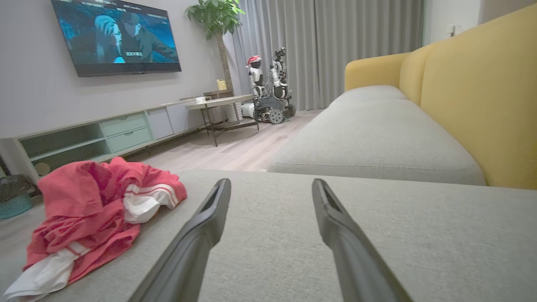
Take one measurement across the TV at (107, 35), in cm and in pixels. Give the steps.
True size ≈ 114.8 cm
Opposite edges: (64, 38), (171, 32)
Size in the image = √((171 - 64)² + (38 - 32)²) = 107 px
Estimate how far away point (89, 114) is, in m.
1.914
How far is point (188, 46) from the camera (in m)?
2.854
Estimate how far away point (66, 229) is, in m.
0.259
